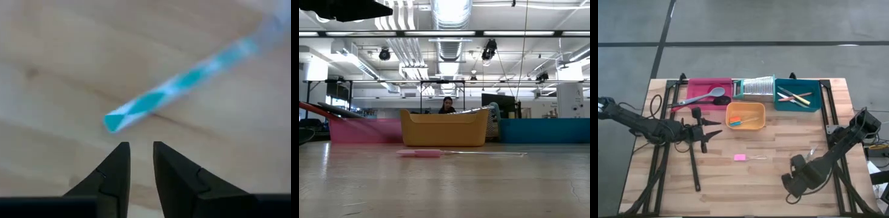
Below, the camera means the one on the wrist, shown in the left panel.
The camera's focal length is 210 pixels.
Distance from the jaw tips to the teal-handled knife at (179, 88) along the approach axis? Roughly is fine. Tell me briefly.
About 0.06 m, forward only.

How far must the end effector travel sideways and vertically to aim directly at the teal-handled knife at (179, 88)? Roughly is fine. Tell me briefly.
Just 0.03 m to the right and 0.02 m up.

